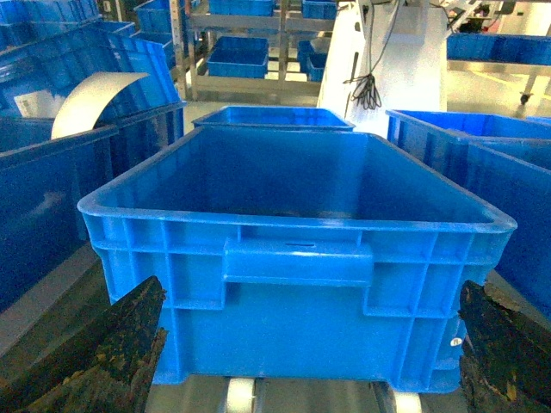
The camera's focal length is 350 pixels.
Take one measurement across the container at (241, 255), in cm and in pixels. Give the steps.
Physical size ≈ 29.2 cm
Endpoints: (97, 251), (494, 264)
Size in pixels = √((494 − 97)² + (264 − 251)²) = 397 px
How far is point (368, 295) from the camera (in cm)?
26.3
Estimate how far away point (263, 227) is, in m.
0.234
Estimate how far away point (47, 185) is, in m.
0.432
